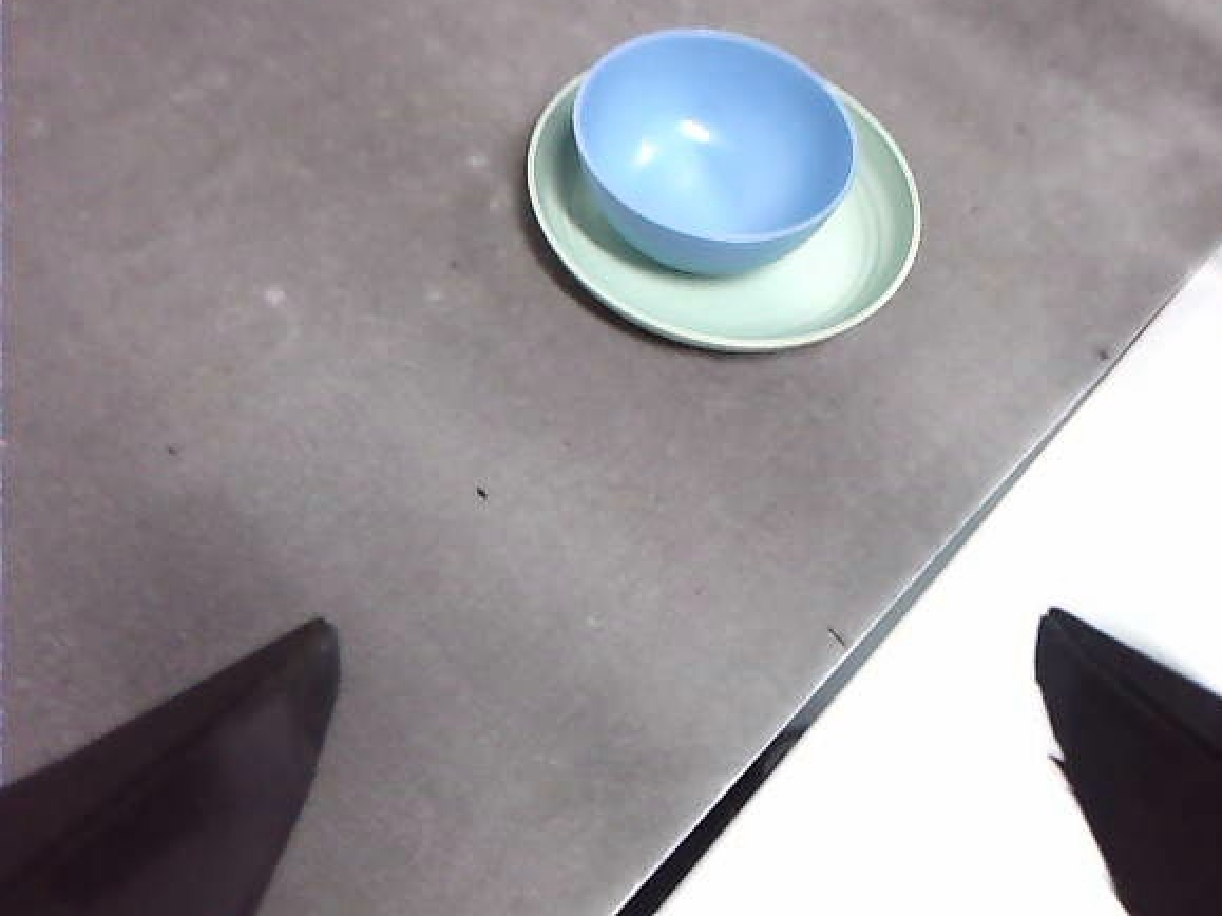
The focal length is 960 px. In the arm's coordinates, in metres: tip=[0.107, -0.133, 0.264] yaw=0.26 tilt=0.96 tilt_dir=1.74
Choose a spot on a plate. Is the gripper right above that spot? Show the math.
Plate: pixel (853, 262)
Spot straight below the gripper: (606, 906)
Error right in the picture ≈ 0.115 m
Error up in the picture ≈ 0.299 m
Picture right, in the arm's axes = (cos(yaw), sin(yaw)) = (cos(0.26), sin(0.26)) = (0.966, 0.257)
Picture up, in the arm's axes = (-sin(yaw), cos(yaw)) = (-0.257, 0.966)
Move = error right × picture right + error up × picture up = 0.115 × (0.966, 0.257) + 0.299 × (-0.257, 0.966) = (0.034, 0.318) m
Target = tip + move = (0.107, -0.133) + (0.034, 0.318) = (0.141, 0.185) m
Distance to move = √(0.034² + 0.318²) = 0.320 m
Lined up (within 0.02 m)? 0.320 ≥ 0.02, so no
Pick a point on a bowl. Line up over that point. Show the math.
Bowl: pixel (716, 146)
Spot straight below the gripper: (606, 906)
Error right in the picture ≈ 0.041 m
Error up in the picture ≈ 0.357 m
Picture right, in the arm's axes = (cos(yaw), sin(yaw)) = (cos(0.26), sin(0.26)) = (0.966, 0.257)
Picture up, in the arm's axes = (-sin(yaw), cos(yaw)) = (-0.257, 0.966)
Move = error right × picture right + error up × picture up = 0.041 × (0.966, 0.257) + 0.357 × (-0.257, 0.966) = (-0.052, 0.355) m
Target = tip + move = (0.107, -0.133) + (-0.052, 0.355) = (0.055, 0.222) m
Distance to move = √((-0.052)² + 0.355²) = 0.359 m
Lined up to begin with (within 0.02 m)? 0.359 ≥ 0.02, so no
